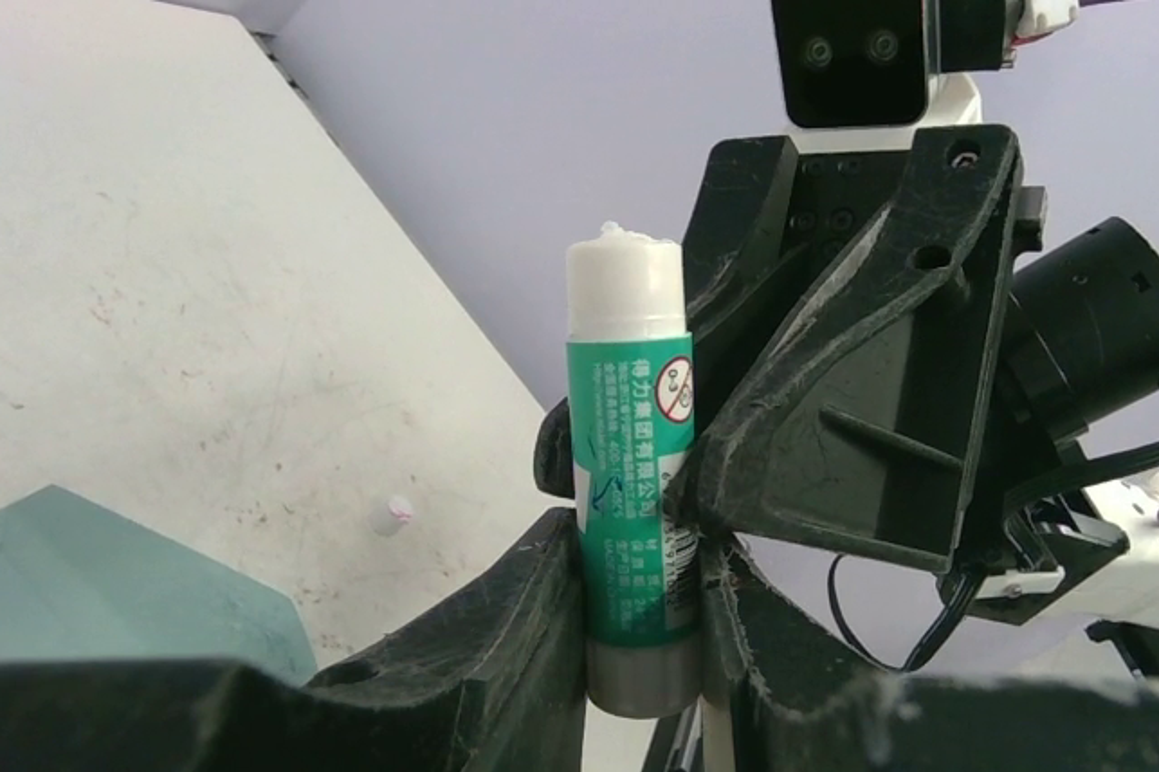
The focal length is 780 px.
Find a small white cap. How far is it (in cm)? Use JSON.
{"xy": [622, 266], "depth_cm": 11.3}
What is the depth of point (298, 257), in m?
0.590
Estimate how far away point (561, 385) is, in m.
0.816
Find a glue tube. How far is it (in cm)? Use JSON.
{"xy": [631, 343], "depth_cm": 11.3}
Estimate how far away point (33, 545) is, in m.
0.341
